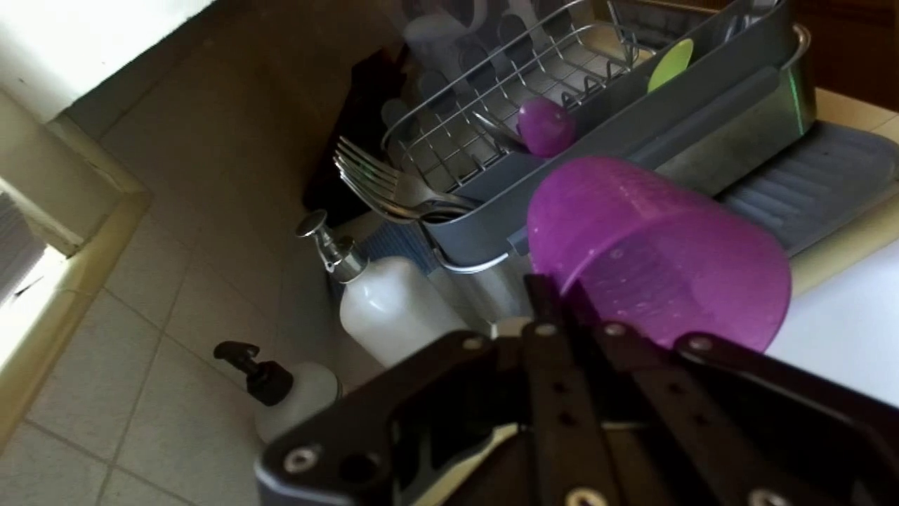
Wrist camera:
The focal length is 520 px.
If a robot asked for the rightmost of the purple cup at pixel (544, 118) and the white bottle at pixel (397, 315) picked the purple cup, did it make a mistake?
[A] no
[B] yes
A
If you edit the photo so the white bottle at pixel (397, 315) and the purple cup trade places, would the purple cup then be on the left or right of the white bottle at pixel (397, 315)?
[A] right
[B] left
B
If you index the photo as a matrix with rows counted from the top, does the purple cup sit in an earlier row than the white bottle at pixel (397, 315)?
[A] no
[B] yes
B
